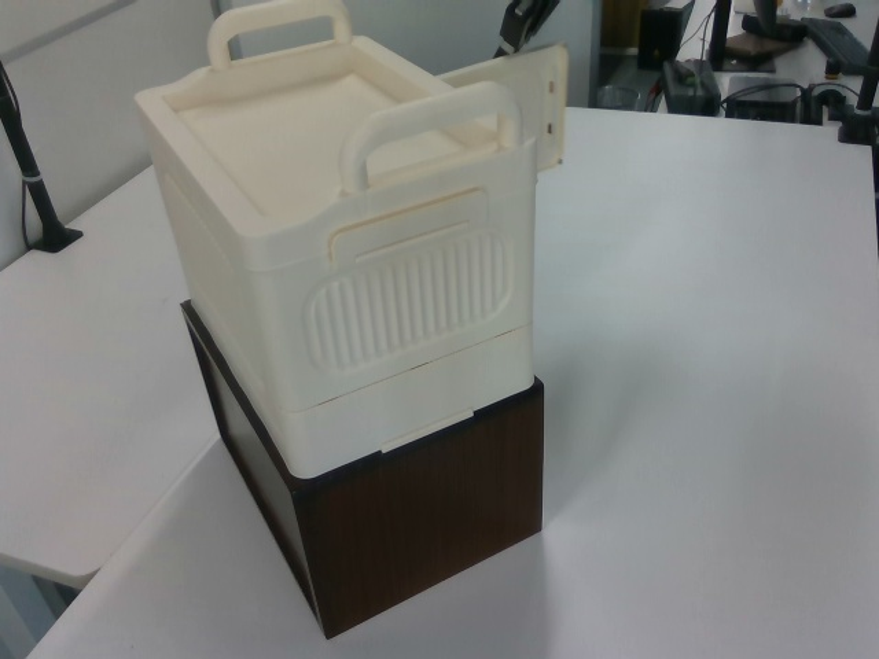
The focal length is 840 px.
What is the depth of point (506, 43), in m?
0.998
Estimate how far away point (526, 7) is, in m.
0.929
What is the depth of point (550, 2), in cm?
94.8
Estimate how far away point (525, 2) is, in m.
0.930
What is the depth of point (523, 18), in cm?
92.6
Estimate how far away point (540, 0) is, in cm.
93.0
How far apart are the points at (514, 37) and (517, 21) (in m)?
0.041
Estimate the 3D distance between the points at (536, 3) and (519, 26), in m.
0.030
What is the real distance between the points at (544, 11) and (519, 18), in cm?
4.4
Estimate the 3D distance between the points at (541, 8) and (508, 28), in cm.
4.3
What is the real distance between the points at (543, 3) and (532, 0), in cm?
2.2
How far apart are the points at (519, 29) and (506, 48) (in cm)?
6.2
